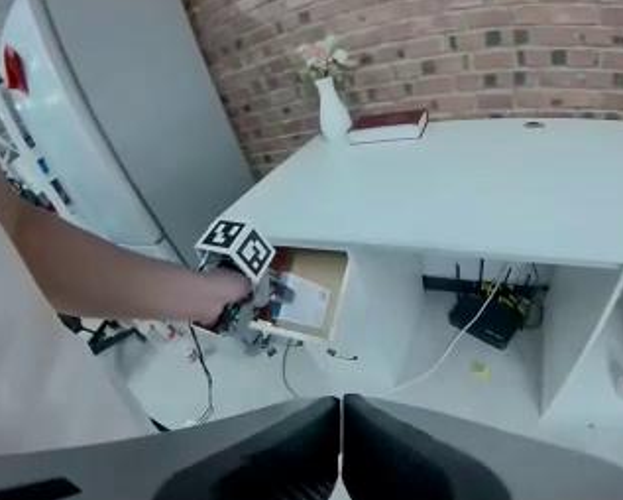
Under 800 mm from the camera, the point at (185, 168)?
no

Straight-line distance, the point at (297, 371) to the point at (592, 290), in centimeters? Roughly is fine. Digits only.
114

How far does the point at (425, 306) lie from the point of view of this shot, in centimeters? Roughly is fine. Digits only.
132

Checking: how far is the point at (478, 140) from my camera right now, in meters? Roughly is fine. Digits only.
0.72

